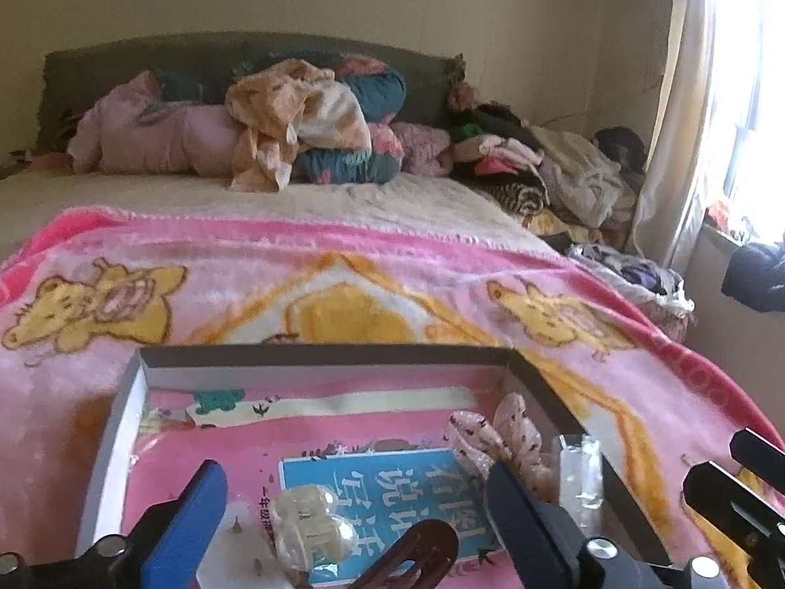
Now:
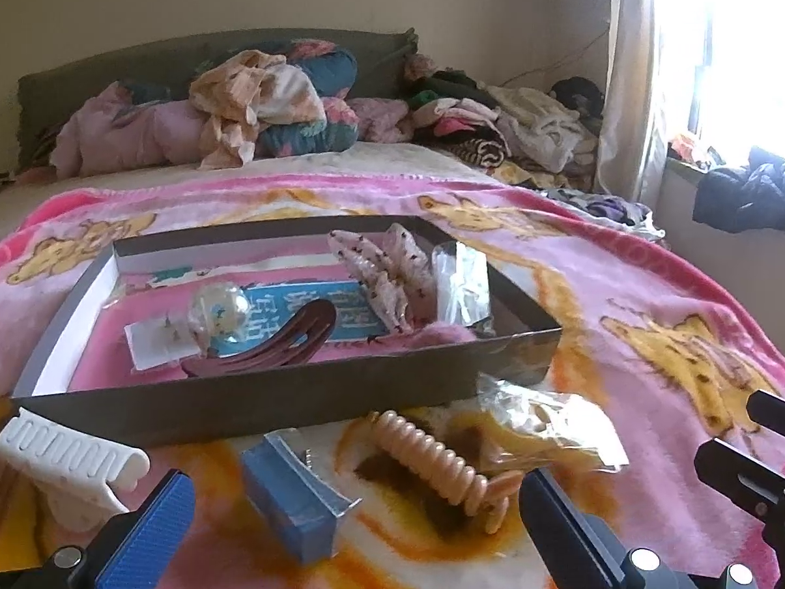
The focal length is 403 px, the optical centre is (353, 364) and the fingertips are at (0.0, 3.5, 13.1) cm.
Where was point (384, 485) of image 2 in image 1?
out of view
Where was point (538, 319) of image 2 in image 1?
[640, 529]
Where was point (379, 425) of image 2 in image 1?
out of view
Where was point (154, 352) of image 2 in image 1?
out of view
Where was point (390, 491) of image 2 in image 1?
out of view
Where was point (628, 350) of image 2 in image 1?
[702, 541]
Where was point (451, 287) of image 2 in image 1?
[573, 499]
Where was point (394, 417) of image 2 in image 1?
out of view
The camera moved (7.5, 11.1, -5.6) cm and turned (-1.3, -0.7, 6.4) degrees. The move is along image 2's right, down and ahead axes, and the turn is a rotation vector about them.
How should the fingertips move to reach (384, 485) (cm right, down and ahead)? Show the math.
Same point in image 1: out of view, so can't triangulate
Depth ≈ 16.5 cm
Right of the camera = (x − centre x) × depth / focal length = (384 − 353) × 16.5 / 403 = 1.3 cm
Down from the camera = (y − centre y) × depth / focal length = (485 − 364) × 16.5 / 403 = 5.0 cm
From the fingertips = (right, down, depth) − fingertips = (1.3, 5.0, 16.5) − (0.0, 3.5, 13.1) = (1.3, 1.5, 3.4) cm
If I closed now, would that point be between the fingertips? no
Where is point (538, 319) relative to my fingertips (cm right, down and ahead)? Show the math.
Same point in image 1: (640, 529)
Lens distortion: too large to triangulate
Depth ≈ 23.0 cm
Right of the camera ≈ 11.5 cm
Down from the camera ≈ -2.8 cm
From the fingertips = (right, down, depth) − fingertips = (11.5, -2.8, 23.0) − (0.0, 3.5, 13.1) = (11.5, -6.3, 9.9) cm
If I closed now, would that point be between the fingertips? no
